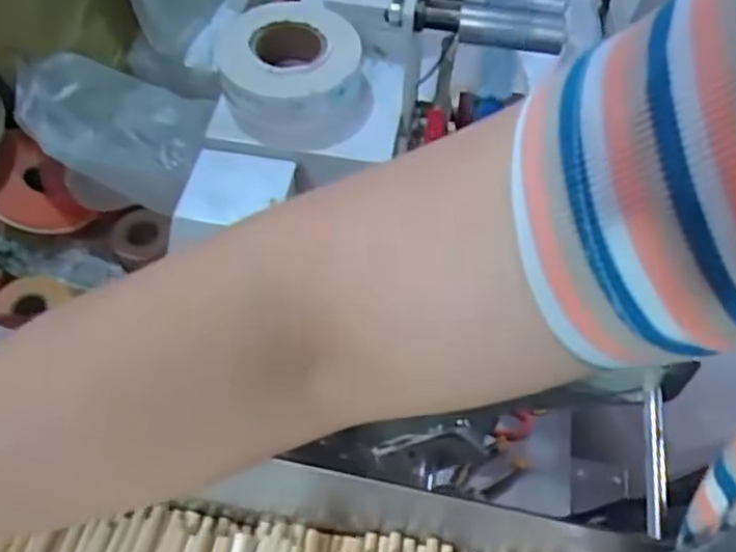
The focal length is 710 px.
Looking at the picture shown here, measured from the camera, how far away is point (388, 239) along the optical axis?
204 millimetres

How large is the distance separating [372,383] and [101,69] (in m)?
1.699

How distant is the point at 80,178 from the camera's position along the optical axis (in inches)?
66.22

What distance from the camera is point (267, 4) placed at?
2.768 feet

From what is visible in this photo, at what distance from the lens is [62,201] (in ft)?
5.733

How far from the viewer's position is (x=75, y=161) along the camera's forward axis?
168.6 centimetres

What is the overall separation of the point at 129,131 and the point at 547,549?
167.6cm

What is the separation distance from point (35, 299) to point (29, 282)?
0.175 feet

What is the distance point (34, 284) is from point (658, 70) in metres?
1.783

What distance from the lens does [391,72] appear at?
0.925m

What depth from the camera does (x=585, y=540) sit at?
269 mm

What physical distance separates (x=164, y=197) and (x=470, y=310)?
1.596 meters

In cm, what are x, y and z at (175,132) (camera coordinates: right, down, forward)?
(-48.8, -36.6, 183.0)

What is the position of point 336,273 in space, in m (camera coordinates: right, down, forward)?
(-0.009, -0.001, 0.209)

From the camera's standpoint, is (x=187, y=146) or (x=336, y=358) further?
(x=187, y=146)

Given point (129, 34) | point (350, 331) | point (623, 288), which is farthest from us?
point (129, 34)

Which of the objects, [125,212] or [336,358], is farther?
[125,212]

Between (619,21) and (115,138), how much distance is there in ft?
4.709

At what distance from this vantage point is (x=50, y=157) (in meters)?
1.666

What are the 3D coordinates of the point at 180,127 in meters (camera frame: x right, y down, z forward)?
(-0.480, -0.380, 1.836)

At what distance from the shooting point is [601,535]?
10.46 inches

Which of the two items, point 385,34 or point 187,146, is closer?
point 385,34

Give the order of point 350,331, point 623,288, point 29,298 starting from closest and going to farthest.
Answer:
point 623,288, point 350,331, point 29,298
